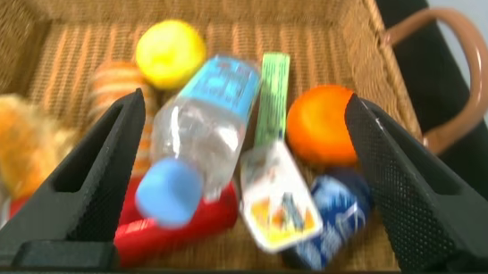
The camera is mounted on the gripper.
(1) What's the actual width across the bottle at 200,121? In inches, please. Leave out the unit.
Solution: 2.3
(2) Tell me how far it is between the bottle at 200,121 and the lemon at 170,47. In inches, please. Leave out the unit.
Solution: 4.3
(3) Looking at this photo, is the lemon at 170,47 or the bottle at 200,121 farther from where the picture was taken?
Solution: lemon
